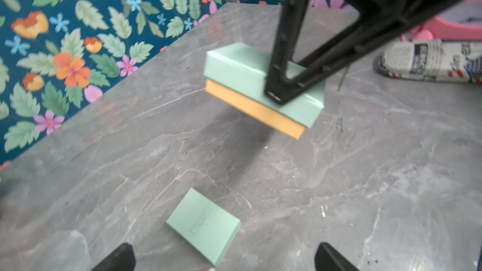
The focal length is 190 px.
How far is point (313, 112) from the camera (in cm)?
11.6
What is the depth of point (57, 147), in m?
0.416
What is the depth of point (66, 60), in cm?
44.0
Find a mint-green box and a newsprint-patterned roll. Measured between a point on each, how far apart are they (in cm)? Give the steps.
Mint-green box: pixel (244, 73), depth ~ 12.3 cm
Newsprint-patterned roll: pixel (443, 61), depth ~ 27.4 cm
Offset across the image ~ 31.2 cm
Depth offset = 27.4 - 12.3 = 15.1 cm
Total distance = sqrt(offset across the image**2 + depth offset**2) = sqrt(31.2**2 + 15.1**2) = 34.7 cm
